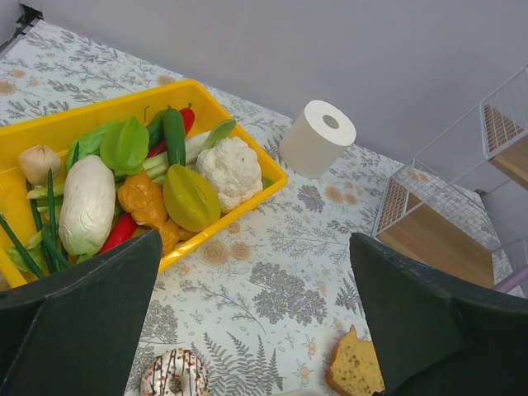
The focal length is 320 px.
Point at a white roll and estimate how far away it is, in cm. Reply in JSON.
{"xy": [322, 134], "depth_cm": 55.4}
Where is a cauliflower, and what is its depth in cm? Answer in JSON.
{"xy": [229, 167], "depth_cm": 44.6}
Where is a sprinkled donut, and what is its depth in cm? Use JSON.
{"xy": [176, 373], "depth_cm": 33.7}
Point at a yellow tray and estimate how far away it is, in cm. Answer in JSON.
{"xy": [58, 129], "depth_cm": 41.1}
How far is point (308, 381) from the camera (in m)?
0.417
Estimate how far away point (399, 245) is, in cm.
61.8
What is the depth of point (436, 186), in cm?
81.7
